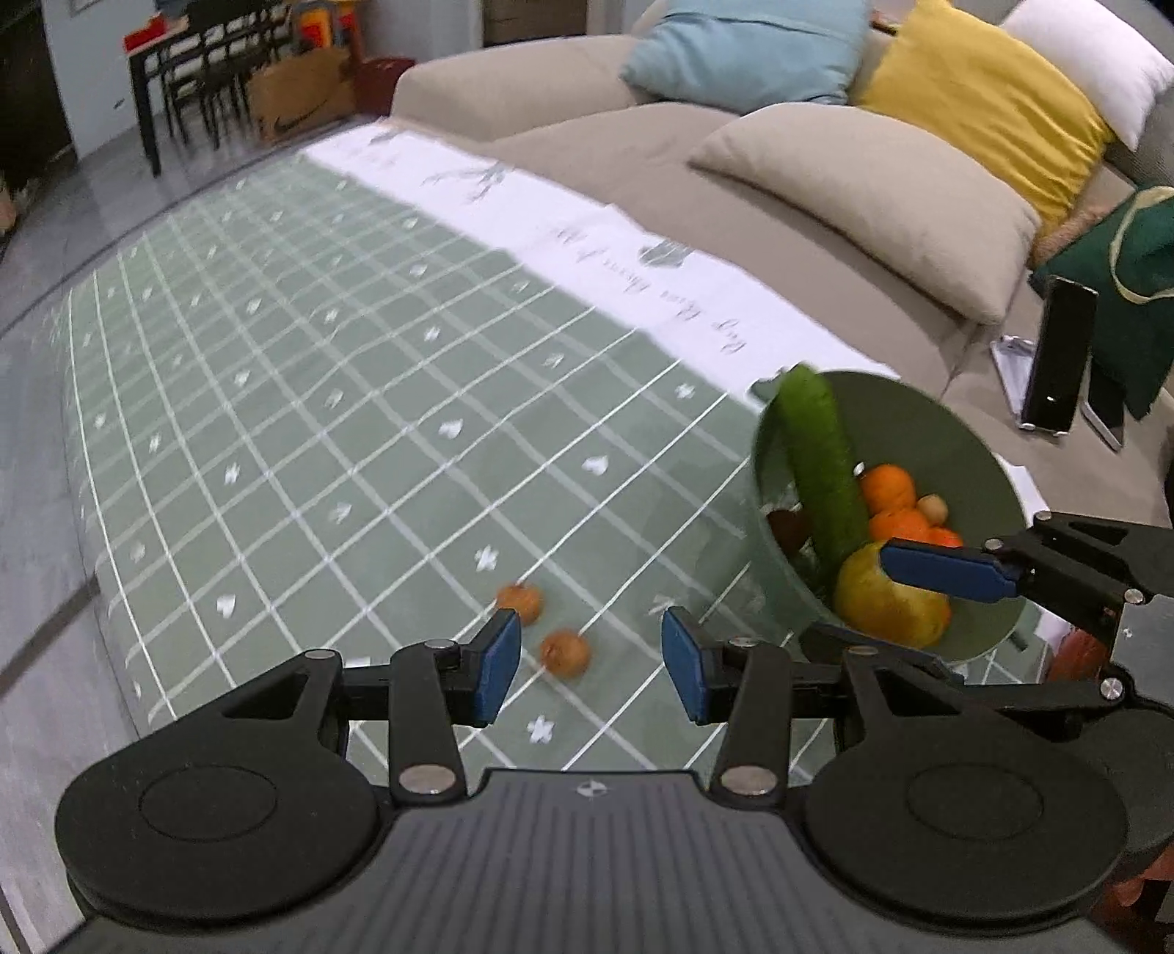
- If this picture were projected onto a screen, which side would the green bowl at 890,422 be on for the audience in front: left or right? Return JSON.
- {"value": "right"}
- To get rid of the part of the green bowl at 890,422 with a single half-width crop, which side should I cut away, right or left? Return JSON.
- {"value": "right"}
